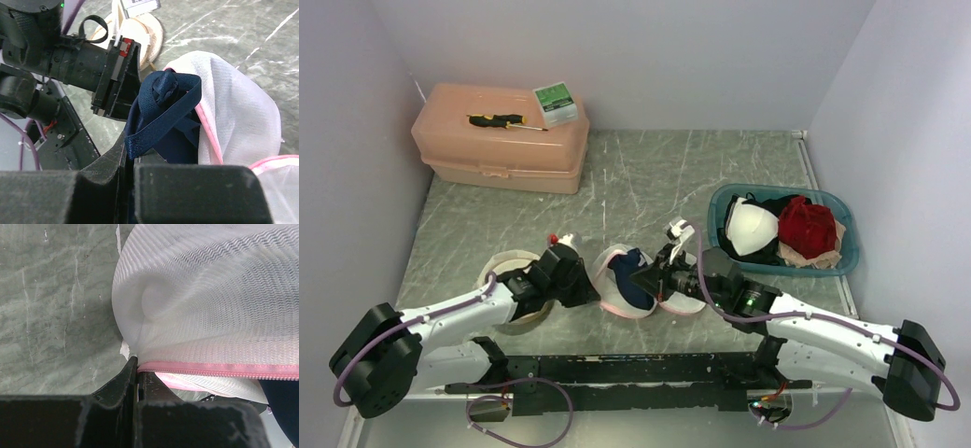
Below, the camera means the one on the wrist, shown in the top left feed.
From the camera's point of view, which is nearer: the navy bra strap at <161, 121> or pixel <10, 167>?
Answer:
navy bra strap at <161, 121>
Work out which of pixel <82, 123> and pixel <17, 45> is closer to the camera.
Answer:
pixel <17, 45>
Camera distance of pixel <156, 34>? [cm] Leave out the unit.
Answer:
40.5
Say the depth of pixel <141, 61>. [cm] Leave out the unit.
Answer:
37.6
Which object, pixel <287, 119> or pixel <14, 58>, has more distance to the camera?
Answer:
pixel <287, 119>
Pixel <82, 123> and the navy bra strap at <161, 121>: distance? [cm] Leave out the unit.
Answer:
35.3
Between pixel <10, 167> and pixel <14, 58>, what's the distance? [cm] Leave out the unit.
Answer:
36.6
